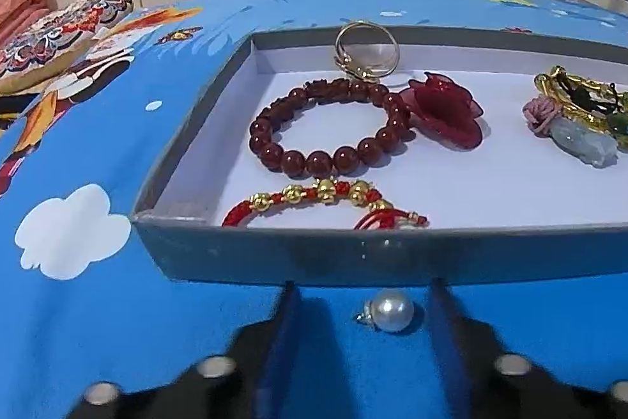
[request] The red flower at 443,108 less wide than 20 mm? Yes or no?
[reply] No
